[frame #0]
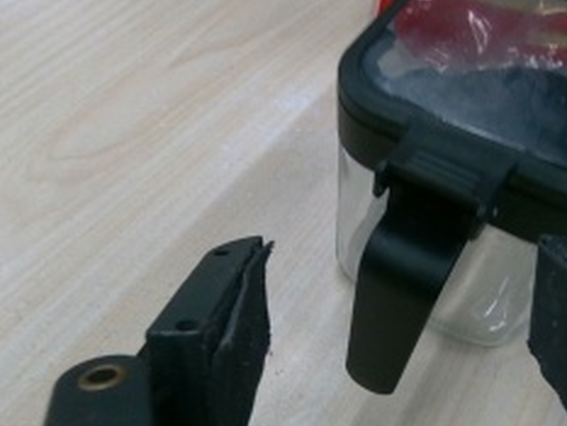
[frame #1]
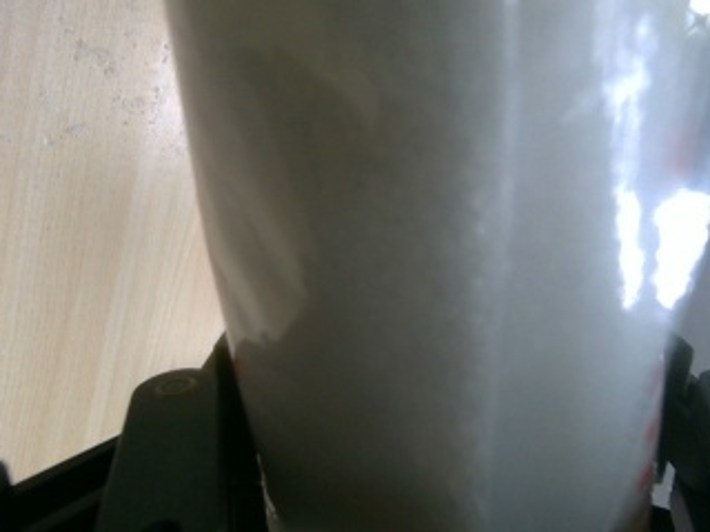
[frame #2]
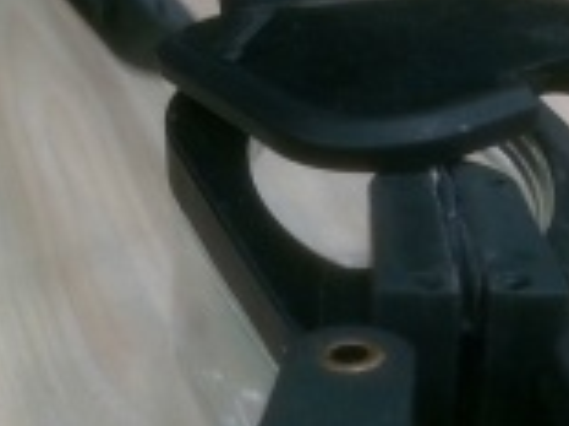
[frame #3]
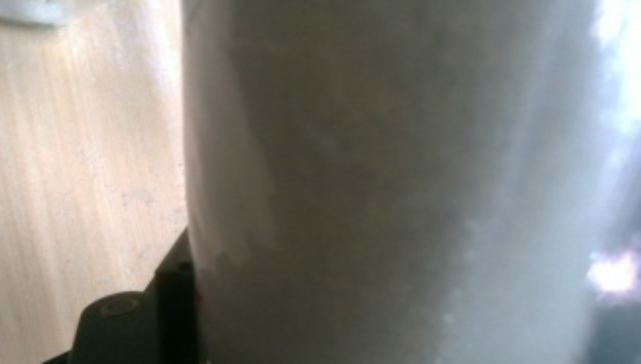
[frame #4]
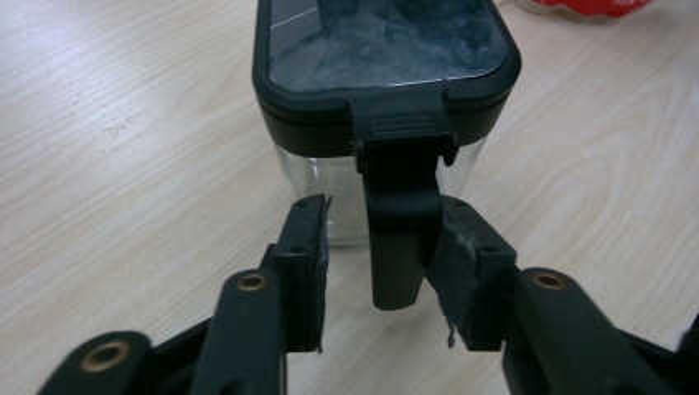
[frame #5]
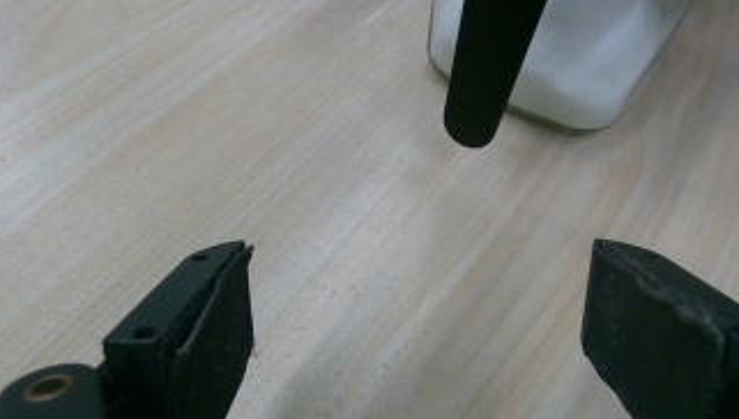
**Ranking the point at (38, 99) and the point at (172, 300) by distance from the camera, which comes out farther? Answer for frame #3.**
The point at (38, 99) is more distant.

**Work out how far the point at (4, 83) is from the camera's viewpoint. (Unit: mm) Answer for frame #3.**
The depth is 157 millimetres.

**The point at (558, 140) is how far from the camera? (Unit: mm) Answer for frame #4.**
Depth: 190 millimetres.

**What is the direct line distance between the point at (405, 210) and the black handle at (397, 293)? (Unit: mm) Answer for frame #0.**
Approximately 18 millimetres.

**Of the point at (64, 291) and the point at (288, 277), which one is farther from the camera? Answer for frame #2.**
The point at (64, 291) is further away.

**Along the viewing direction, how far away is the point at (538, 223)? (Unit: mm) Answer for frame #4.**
The point at (538, 223) sits about 166 millimetres away.

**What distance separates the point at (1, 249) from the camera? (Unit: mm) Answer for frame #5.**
Approximately 147 millimetres.

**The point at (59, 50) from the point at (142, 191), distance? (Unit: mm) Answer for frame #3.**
My estimate is 71 millimetres.

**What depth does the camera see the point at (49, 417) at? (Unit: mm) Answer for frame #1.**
About 209 millimetres from the camera.

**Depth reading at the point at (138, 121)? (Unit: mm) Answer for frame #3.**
Approximately 215 millimetres.

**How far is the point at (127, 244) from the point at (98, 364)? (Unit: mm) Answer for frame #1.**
Approximately 58 millimetres.

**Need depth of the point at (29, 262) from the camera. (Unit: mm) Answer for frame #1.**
Roughly 177 millimetres.

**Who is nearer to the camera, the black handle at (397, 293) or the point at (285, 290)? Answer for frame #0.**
Going with the black handle at (397, 293).

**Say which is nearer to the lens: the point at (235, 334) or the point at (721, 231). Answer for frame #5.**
Should be the point at (235, 334).

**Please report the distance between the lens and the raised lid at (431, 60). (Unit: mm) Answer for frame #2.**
Depth: 124 millimetres.

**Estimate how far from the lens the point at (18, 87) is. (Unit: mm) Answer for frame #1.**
Its depth is about 155 millimetres.

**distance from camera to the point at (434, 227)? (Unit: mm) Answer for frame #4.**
Its depth is about 84 millimetres.

